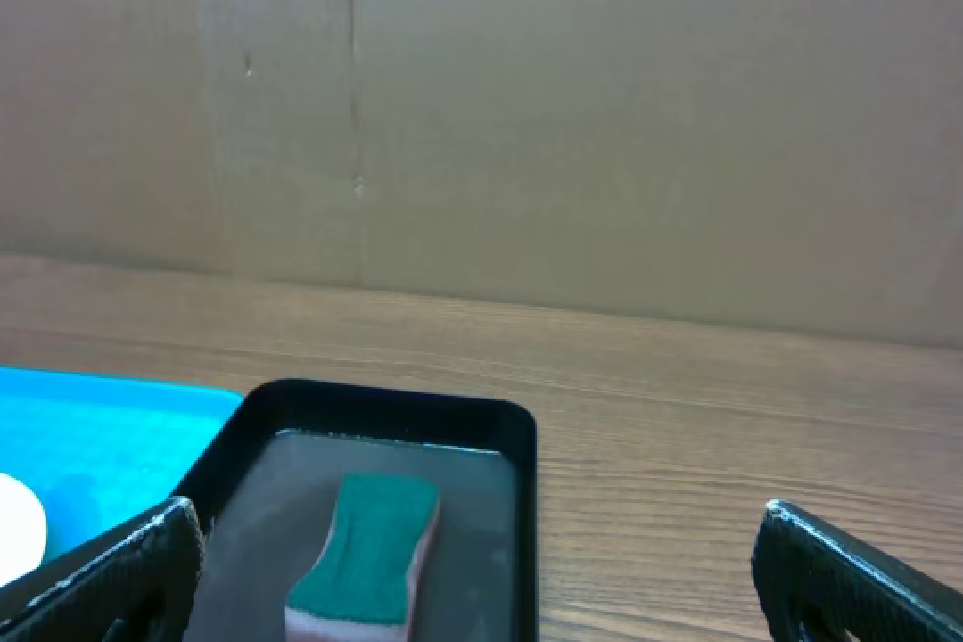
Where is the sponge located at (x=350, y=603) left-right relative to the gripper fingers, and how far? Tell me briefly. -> About 55 mm left.
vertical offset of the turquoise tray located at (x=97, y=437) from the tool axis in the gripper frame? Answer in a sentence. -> It's 159 mm down.
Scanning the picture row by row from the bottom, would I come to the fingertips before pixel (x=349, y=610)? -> No.
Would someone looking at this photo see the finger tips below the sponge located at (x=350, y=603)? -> No.
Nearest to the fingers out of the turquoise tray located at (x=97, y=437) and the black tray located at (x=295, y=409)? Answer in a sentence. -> Pretty sure it's the black tray.
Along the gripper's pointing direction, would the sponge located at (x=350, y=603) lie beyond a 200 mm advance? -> no
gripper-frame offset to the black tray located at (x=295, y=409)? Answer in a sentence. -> Go 123 mm left, 147 mm down and 259 mm forward.
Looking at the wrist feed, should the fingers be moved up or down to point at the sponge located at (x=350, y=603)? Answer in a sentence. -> That's a move down.
